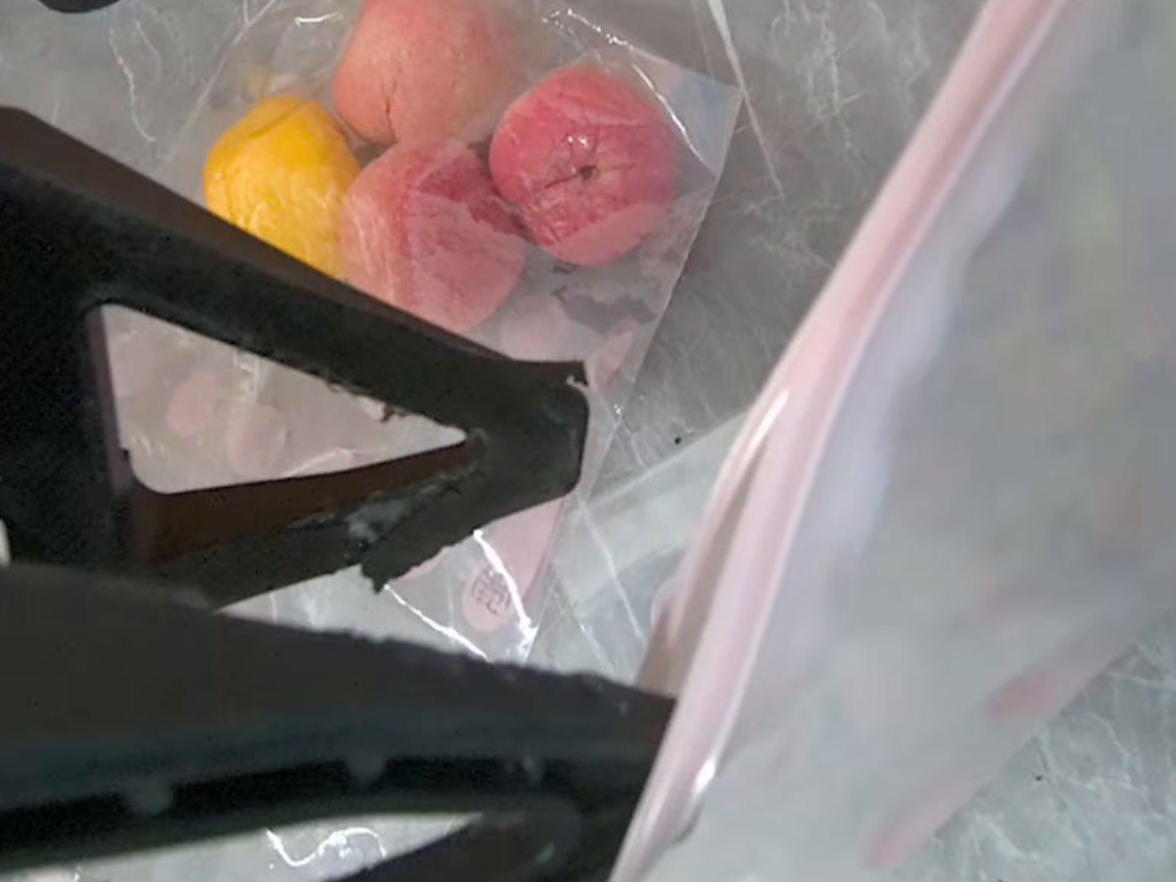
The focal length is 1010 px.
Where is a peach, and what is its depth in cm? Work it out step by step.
Position in the image: (589, 175)
Edge pixels: (528, 91), (649, 237)
Size in pixels = √((649 - 528)² + (237 - 91)²) = 190 px
Actual size ≈ 5.9 cm
Depth = focal length × actual size / size in pixels = 1010 × 5.9 / 190 = 31.4 cm
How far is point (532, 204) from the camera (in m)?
0.33
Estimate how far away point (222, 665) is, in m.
0.07
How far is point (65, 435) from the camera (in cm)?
12.1
